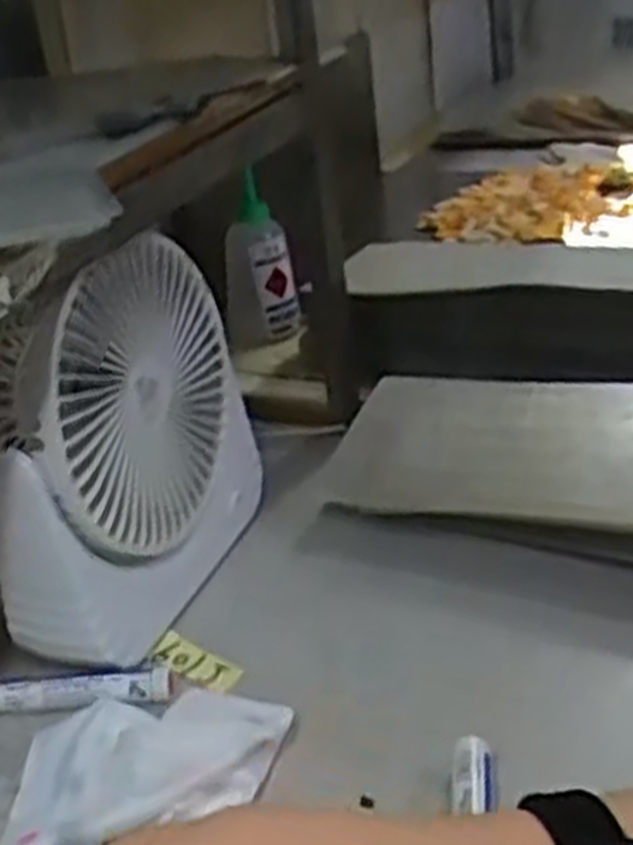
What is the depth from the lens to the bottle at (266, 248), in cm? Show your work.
Edges: (245, 168), (280, 342)
True size across the view: about 14.4 cm
Size in the image = sqrt((280 - 245)^2 + (342 - 168)^2) = 177 px
Focal length: about 1120 px
Depth = focal length * true size / size in the image = 1120 * 14.4 / 177 = 91.1 cm
